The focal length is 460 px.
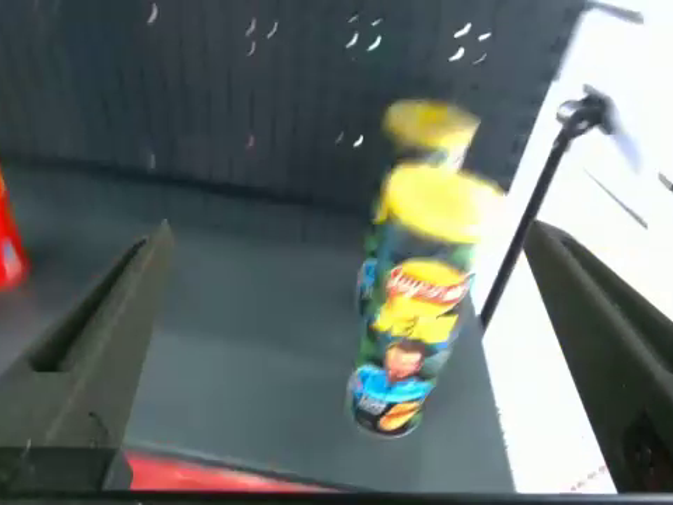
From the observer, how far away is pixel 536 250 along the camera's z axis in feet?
0.39

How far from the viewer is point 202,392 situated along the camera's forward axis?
38.2 centimetres

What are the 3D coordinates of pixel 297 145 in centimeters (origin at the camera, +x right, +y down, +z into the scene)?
(-4.6, -12.0, 51.4)

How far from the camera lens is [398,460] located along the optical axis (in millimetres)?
377

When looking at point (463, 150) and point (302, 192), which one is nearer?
point (463, 150)

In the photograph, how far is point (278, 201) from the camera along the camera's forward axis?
0.55 meters

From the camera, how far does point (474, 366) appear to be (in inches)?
18.44

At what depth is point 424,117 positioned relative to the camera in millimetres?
403

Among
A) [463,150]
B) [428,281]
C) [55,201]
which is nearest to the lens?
[428,281]

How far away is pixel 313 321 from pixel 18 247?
0.31 m

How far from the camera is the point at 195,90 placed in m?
0.48

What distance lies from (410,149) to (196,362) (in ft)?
0.86

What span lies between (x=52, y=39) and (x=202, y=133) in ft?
0.57

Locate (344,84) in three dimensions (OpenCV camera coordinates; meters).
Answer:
(0.006, -0.174, 0.477)

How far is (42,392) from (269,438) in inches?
12.74

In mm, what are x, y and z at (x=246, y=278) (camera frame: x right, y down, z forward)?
(-101, 29, 500)

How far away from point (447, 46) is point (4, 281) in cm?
49.7

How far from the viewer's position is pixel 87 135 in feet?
1.69

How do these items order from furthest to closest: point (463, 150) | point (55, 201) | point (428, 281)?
point (55, 201) > point (463, 150) > point (428, 281)

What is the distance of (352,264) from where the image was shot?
1.813 feet

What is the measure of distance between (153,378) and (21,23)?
0.39 metres

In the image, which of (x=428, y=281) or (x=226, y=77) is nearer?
(x=428, y=281)

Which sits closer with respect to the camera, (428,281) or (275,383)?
(428,281)
